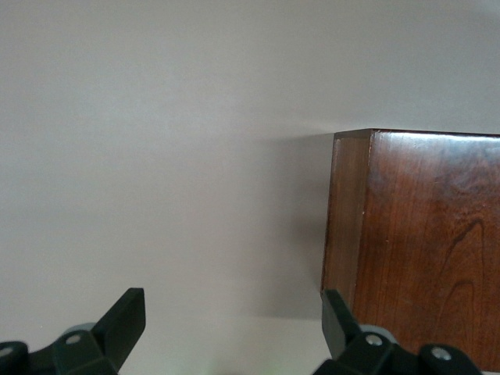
Operator: gripper to the box located at column 422, row 243: go left or go right?
Robot: right
Operator: Along the line the hand is pointing, how far ahead of the fingertips does the box located at column 422, row 243 lie, in centimetres?
Robot: 25.1 centimeters
